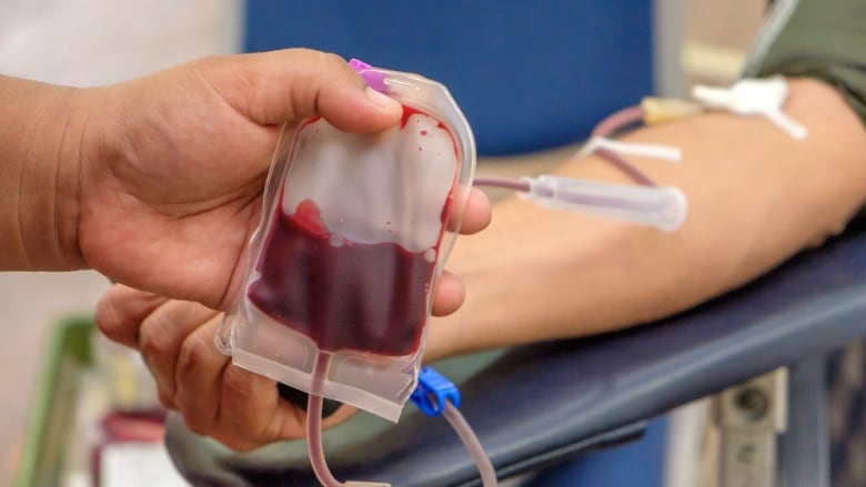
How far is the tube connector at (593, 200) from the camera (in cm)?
76.1
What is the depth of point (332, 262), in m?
0.672
